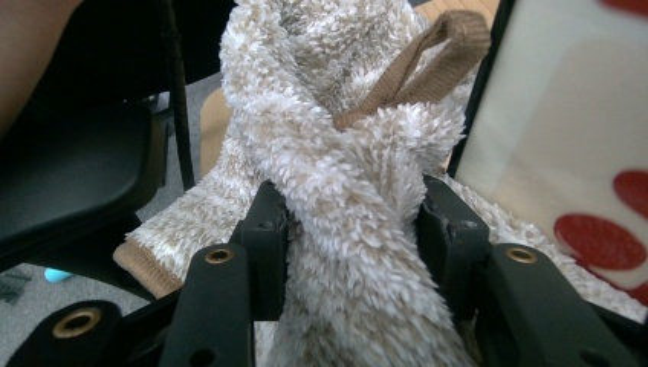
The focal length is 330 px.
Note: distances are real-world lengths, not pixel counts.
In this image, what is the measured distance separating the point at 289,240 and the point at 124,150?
6.25 inches

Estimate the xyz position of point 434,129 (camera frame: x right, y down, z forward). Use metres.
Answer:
(0.030, -0.015, 0.090)

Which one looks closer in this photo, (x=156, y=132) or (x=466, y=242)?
(x=466, y=242)

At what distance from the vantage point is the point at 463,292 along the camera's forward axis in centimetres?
7.5

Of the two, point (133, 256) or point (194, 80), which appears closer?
point (133, 256)

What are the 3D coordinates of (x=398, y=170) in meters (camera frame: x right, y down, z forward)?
(0.019, -0.003, 0.086)

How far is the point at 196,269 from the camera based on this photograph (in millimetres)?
65

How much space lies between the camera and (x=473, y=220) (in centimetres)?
7.5

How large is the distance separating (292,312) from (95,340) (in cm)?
3.9

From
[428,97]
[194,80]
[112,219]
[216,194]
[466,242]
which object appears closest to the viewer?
[466,242]

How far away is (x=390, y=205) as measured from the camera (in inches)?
3.32

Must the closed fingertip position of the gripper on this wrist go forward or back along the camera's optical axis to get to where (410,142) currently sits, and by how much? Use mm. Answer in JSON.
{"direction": "back", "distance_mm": 24}

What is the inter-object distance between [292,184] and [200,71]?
120.8 centimetres

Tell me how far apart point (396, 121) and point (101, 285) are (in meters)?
1.33

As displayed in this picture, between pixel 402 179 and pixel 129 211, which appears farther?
pixel 129 211

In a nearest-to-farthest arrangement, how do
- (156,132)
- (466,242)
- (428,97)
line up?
(466,242)
(428,97)
(156,132)

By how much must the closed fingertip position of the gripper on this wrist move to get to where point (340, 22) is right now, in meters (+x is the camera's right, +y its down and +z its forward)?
(-0.003, -0.066, 0.010)

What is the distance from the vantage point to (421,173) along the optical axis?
92mm

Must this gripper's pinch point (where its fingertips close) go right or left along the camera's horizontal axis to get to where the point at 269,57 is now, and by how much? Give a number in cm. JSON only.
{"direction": "left", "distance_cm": 2.4}

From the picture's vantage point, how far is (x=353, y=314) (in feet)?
0.22

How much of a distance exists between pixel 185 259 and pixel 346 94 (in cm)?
8.3

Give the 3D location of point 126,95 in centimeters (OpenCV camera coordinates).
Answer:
(-74.7, -33.2, 125.2)

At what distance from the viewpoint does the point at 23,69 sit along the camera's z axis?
0.623ft

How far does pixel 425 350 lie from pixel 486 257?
0.02m

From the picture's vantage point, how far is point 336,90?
0.433 feet

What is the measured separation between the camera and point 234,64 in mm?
96

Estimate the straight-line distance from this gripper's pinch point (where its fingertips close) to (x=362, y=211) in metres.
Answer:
0.04
